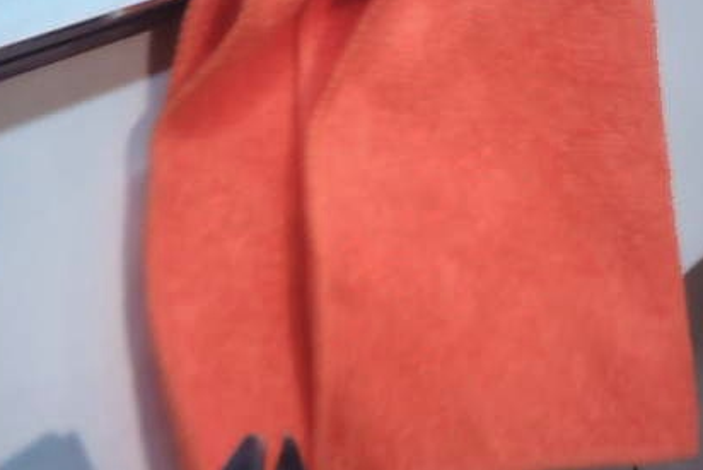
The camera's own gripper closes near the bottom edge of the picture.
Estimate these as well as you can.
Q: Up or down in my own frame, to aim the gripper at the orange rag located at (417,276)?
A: Move the gripper down.
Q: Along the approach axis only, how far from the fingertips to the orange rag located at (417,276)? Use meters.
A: Estimated 0.089 m.
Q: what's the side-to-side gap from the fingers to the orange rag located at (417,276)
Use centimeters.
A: Maybe 2.6 cm to the right.
